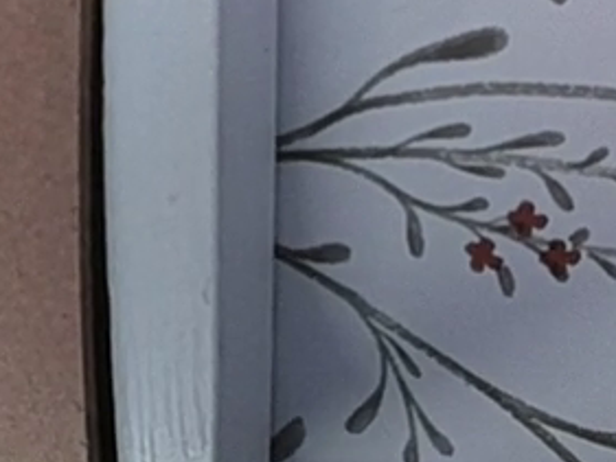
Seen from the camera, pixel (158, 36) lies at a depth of 3.2 inches.
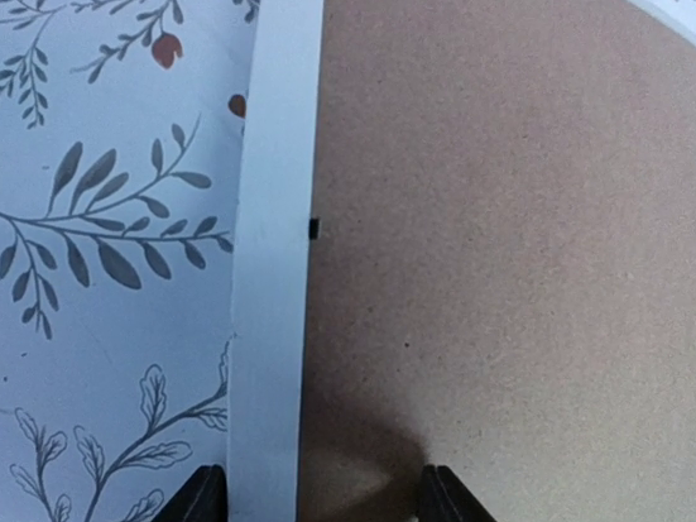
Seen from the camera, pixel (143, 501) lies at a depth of 3.4 inches.
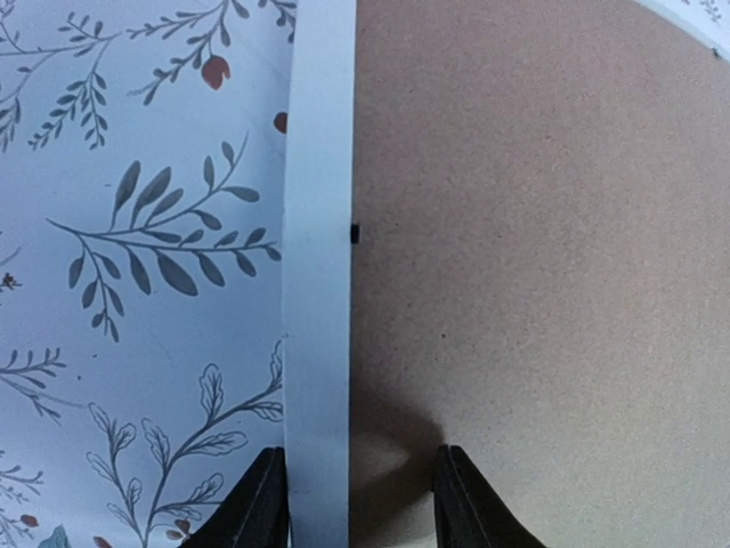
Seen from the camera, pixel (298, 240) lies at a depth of 3.6 inches.
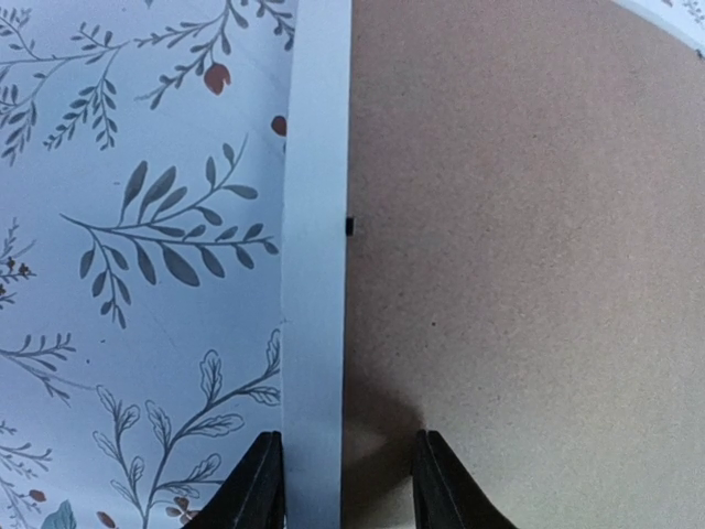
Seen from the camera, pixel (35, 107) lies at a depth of 3.5 inches.
